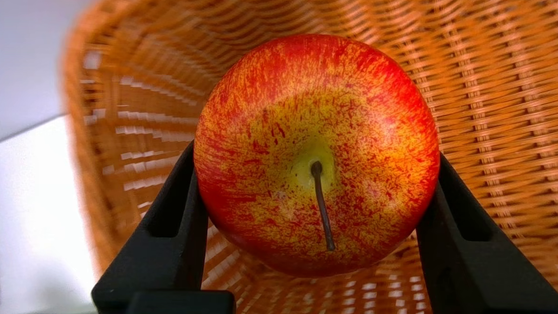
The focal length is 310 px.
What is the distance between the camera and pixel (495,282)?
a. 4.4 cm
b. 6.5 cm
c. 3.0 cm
b
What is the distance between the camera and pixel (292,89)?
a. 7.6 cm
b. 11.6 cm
a
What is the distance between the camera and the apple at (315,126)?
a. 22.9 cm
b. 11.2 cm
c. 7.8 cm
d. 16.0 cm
c
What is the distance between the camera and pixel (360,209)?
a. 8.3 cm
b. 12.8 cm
a
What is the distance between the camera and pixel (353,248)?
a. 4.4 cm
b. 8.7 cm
b
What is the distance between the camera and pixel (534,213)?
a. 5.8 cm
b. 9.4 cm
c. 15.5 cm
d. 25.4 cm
c
